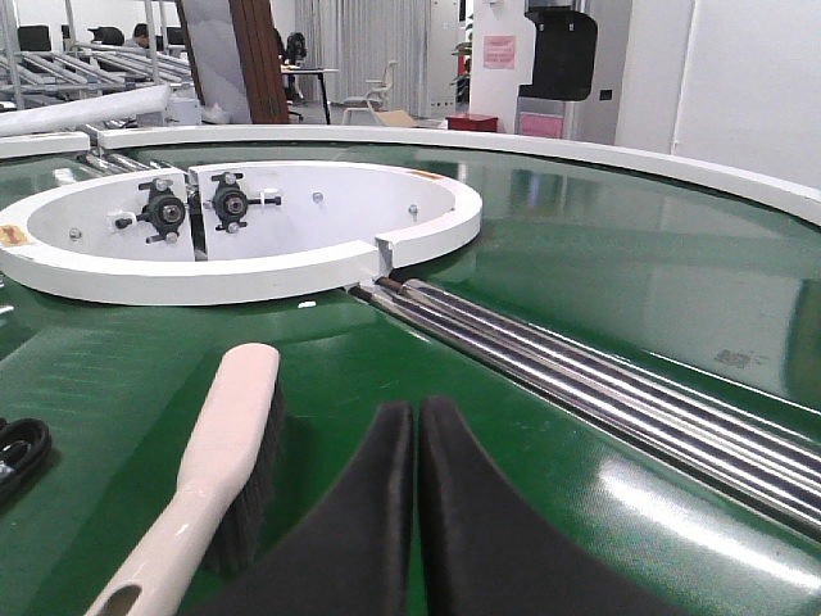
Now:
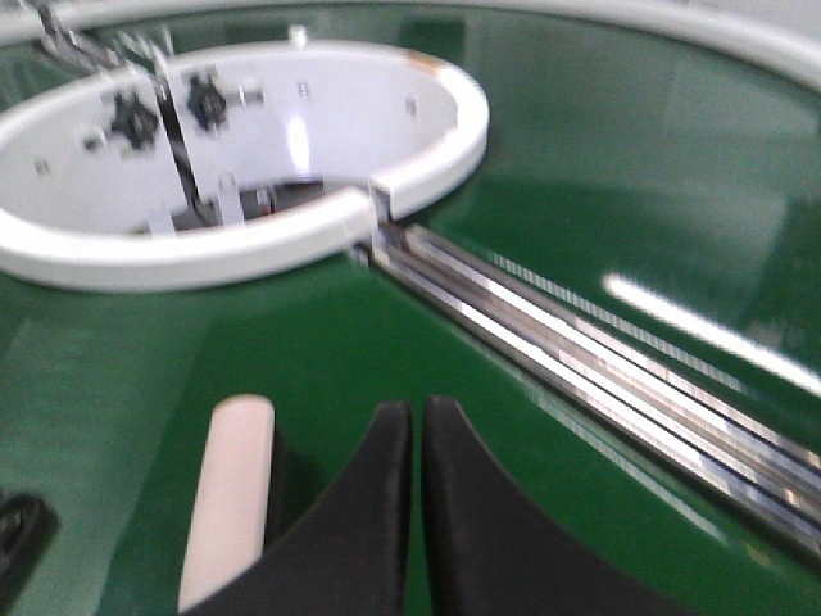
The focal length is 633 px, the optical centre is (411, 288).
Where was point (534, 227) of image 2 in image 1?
[522, 284]
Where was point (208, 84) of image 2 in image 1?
[234, 183]
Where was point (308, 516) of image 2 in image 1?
on the gripper
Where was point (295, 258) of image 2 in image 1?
[303, 289]
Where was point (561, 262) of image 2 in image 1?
[546, 307]
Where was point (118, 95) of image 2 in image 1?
[153, 184]
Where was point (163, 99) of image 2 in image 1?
[192, 195]
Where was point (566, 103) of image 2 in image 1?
[552, 211]
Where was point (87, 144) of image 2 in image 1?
[119, 224]
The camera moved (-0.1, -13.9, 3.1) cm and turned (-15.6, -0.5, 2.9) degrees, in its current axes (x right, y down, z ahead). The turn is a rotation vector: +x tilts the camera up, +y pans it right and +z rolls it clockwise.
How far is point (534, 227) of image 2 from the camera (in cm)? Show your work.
Match in image 1: (522, 284)
Lens distortion: small
Corrected for the turn = (522, 284) rotated by (15.6, 0.5, -2.9) degrees = (528, 101)
Shift in y = 101 - 227 = -126 px
Pixels from centre = 101 - 288 = -187 px
Depth = (focal length × move down - pixels from centre × move ahead) / shift = (633 × (-13.9) - (-187) × 3.1) / (-126) = (-8798.7 - (-579.7)) / (-126) = -8219 / (-126) = 65.2 cm
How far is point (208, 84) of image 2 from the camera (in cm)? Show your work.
Match in image 1: (234, 183)
Lens distortion: small
Corrected for the turn = (234, 183) rotated by (15.6, 0.5, -2.9) degrees = (215, 3)
Shift in y = 3 - 84 = -81 px
Pixels from centre = 3 - 288 = -285 px
Depth = (focal length × move down - pixels from centre × move ahead) / shift = (633 × (-13.9) - (-285) × 3.1) / (-81) = (-8798.7 - (-883.5)) / (-81) = -7915.2 / (-81) = 97.7 cm
